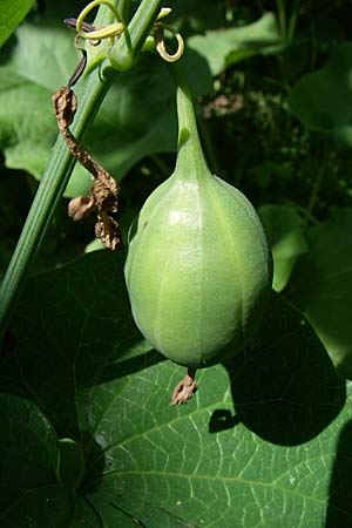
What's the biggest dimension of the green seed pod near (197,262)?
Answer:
80 mm
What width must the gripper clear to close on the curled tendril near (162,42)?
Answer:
8 mm
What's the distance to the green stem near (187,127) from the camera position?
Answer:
367 mm
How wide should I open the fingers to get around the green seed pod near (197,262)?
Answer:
42 mm
